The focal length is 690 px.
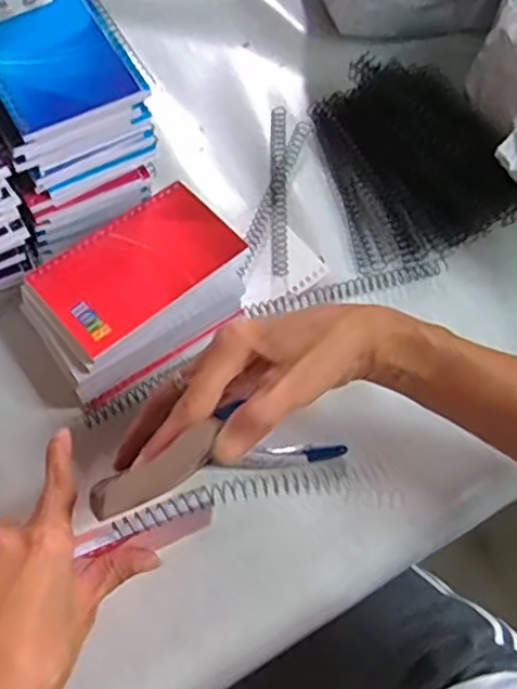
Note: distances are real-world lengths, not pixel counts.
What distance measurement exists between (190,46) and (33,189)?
259 millimetres

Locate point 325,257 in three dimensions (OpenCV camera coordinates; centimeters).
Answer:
(5.1, -6.5, 52.8)

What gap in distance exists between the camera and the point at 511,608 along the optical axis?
4.077ft

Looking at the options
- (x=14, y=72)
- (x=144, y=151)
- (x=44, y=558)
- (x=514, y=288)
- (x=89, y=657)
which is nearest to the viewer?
(x=44, y=558)

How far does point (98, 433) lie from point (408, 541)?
0.214 m

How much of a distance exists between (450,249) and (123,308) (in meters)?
0.255

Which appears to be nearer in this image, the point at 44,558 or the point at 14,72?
the point at 44,558

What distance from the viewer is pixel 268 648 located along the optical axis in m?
0.416

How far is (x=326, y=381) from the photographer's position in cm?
36.2

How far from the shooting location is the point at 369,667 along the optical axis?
0.531 m

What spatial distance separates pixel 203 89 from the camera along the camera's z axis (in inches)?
23.93

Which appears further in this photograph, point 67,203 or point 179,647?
point 67,203

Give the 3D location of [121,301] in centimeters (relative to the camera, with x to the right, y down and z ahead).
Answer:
(-9.0, -2.8, 45.1)

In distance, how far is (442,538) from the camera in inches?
17.78

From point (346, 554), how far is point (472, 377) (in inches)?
5.42

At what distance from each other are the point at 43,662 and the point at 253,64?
0.509m

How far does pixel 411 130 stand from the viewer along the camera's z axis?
0.558m

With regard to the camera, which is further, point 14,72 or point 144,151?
point 144,151

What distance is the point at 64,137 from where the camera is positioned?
0.444 m

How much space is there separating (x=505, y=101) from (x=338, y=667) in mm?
459

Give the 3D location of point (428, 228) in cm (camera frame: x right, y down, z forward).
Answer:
(13.1, -8.9, 54.1)

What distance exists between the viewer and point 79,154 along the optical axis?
458mm

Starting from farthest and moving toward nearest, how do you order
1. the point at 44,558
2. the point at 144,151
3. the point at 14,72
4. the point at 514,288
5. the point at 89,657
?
the point at 514,288 → the point at 144,151 → the point at 14,72 → the point at 89,657 → the point at 44,558
